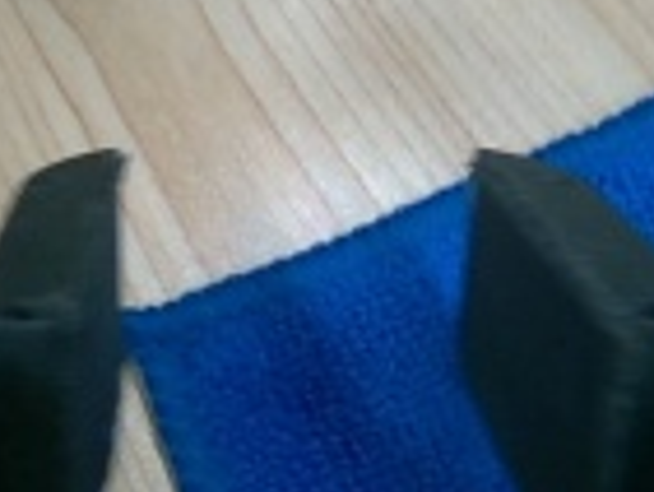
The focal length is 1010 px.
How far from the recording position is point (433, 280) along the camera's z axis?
0.415 ft

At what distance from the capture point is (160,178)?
0.131m

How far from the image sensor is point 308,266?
0.127 metres

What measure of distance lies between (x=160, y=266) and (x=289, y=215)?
0.059 feet

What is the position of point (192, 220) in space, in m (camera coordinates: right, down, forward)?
(-0.018, -0.003, 0.129)

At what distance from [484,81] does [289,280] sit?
1.59 inches

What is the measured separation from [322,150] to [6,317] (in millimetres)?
71

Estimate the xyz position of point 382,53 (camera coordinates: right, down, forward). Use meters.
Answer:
(0.007, -0.027, 0.142)

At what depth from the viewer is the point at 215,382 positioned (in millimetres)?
120

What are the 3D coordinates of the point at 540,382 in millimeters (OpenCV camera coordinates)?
(17, 11, 83)

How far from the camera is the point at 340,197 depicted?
0.434 feet

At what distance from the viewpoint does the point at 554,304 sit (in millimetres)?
80

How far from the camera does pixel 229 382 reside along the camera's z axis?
0.120 meters

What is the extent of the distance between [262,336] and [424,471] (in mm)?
24

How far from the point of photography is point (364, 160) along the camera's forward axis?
5.30 inches

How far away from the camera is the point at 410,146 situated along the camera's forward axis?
5.35 inches

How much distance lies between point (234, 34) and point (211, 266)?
1.41 inches
